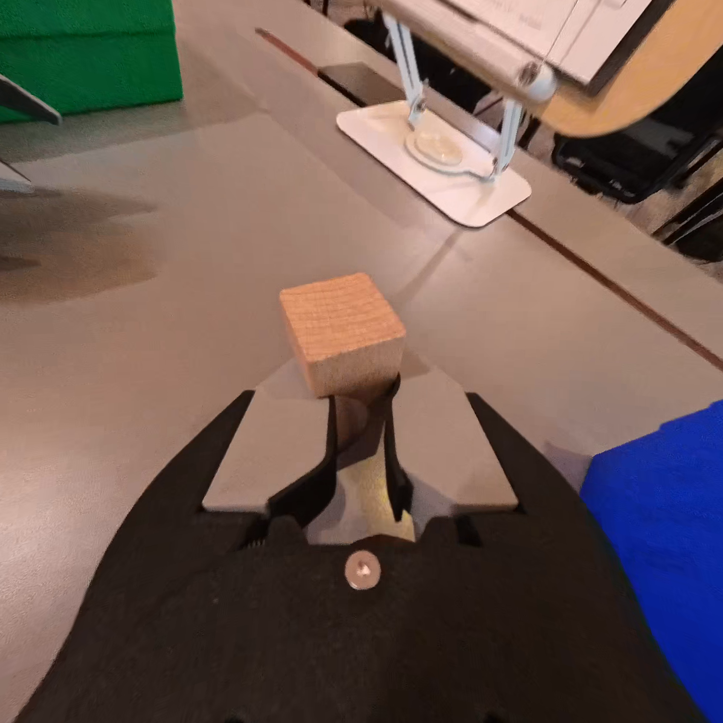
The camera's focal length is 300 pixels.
**depth from camera for the point at [13, 197]
A) 10.5 centimeters
B) 21.3 centimeters**
B

**Can you tell if the point at [78, 422] is more than 22 centimeters away from the camera?
A) No
B) Yes**
A

**Is the camera more than 15 centimeters away from the point at [97, 133]?
A) Yes
B) No**
A

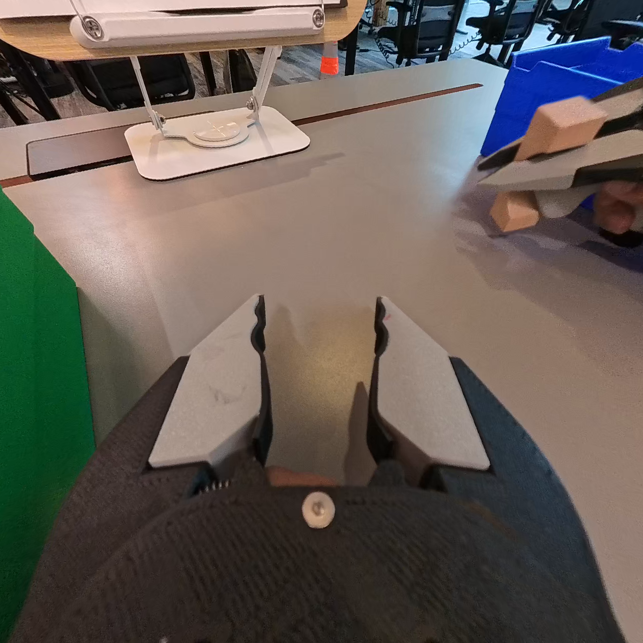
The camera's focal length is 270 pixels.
**depth from camera for the point at [89, 8]
A) 20.0 centimeters
B) 11.0 centimeters
C) 6.1 centimeters**
A

**Can you tell if the point at [191, 199] is more than 66 centimeters away from the camera?
A) Yes
B) No**
B

**Is the camera more than 37 centimeters away from the point at [358, 411]?
A) No
B) Yes**
A

